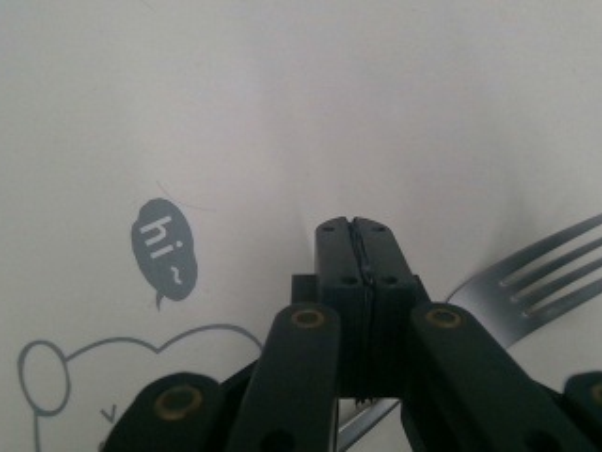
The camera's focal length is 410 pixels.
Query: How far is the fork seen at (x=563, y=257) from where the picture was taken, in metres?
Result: Maybe 0.134 metres.
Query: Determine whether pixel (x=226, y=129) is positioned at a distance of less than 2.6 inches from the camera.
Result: No
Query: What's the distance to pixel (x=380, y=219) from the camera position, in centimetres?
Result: 13.4 centimetres from the camera.
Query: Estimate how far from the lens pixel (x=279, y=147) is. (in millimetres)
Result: Roughly 136 millimetres.
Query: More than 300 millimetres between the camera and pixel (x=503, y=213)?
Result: No
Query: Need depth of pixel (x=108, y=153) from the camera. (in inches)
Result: About 5.3 inches.
